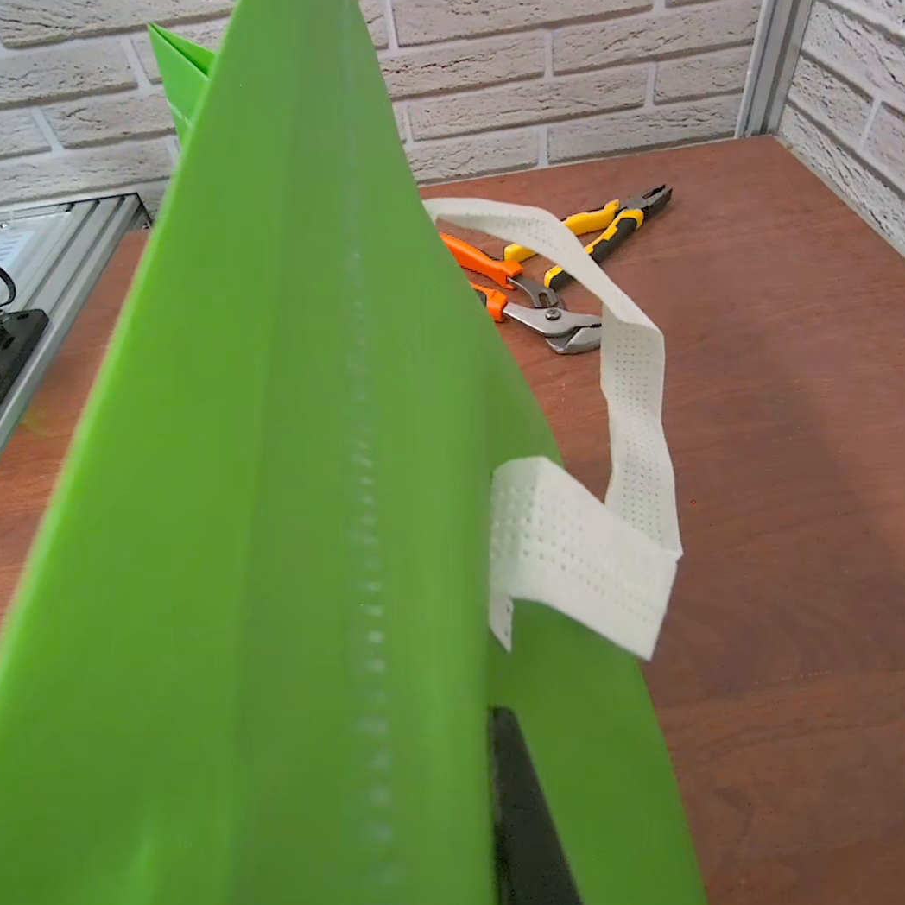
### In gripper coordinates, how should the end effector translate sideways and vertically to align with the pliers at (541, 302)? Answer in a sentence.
It's 1.9 inches right and 1.6 inches down.

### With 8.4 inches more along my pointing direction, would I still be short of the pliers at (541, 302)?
yes

